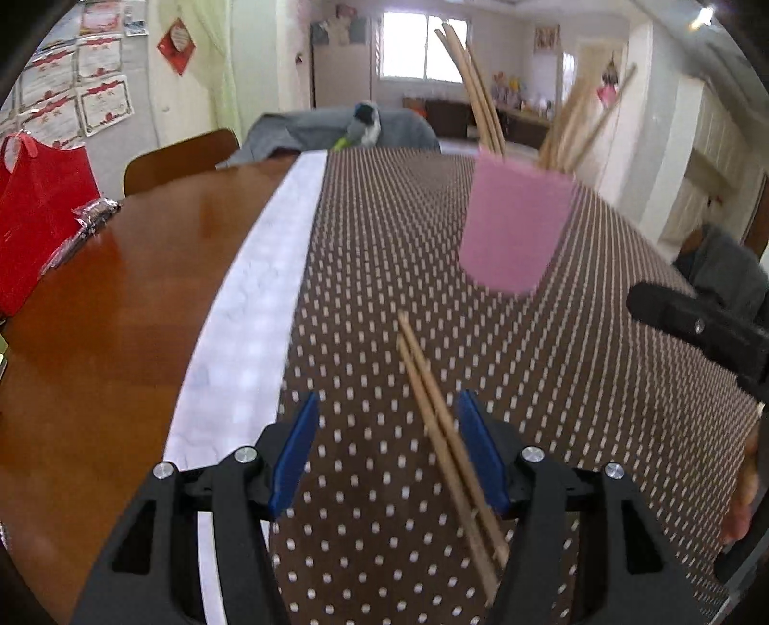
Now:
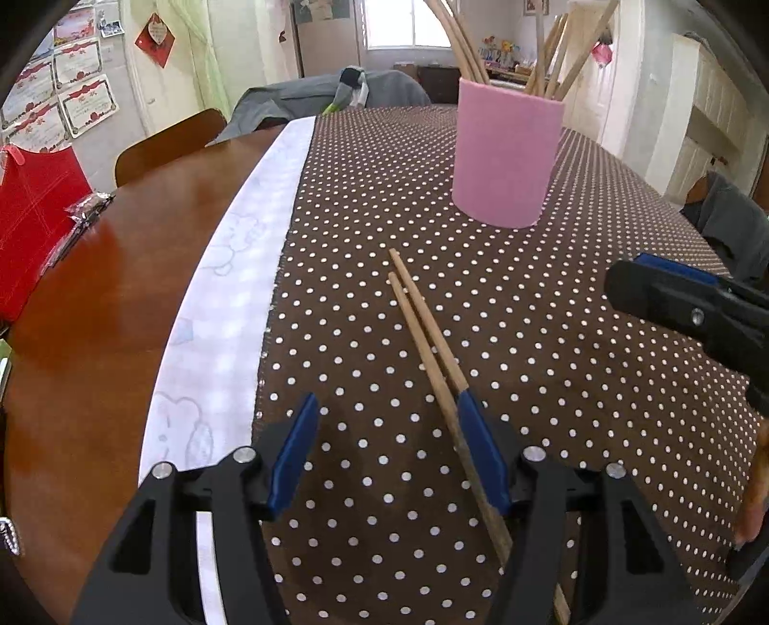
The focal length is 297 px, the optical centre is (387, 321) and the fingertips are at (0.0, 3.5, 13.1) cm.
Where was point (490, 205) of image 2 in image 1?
[495, 272]
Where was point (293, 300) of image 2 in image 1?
[308, 359]
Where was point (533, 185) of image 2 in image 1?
[538, 256]
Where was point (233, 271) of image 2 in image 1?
[246, 318]
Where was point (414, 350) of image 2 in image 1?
[419, 415]
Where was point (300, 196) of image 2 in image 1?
[313, 246]
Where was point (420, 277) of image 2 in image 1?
[427, 342]
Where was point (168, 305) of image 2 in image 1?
[181, 342]
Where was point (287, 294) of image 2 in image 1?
[302, 352]
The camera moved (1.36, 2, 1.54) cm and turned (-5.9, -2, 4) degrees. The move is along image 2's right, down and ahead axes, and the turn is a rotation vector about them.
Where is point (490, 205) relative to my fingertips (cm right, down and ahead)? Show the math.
Match in image 1: (495, 272)
Lens distortion: too large to triangulate
Depth by eye ≈ 20.1 cm
Right of the camera ≈ 7.8 cm
Down from the camera ≈ -8.8 cm
Offset = (right, down, depth) − fingertips = (7.8, -8.8, 20.1) − (0.0, 3.5, 13.1) = (7.8, -12.3, 7.0) cm
Between the fingers? no
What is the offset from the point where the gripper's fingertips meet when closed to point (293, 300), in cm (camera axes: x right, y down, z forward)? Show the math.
Match in image 1: (308, 359)
Lens distortion: too large to triangulate
Depth by eye ≈ 17.0 cm
Right of the camera ≈ -5.6 cm
Down from the camera ≈ -1.3 cm
Offset = (right, down, depth) − fingertips = (-5.6, -1.3, 17.0) − (0.0, 3.5, 13.1) = (-5.6, -4.8, 3.9) cm
Between the fingers? no
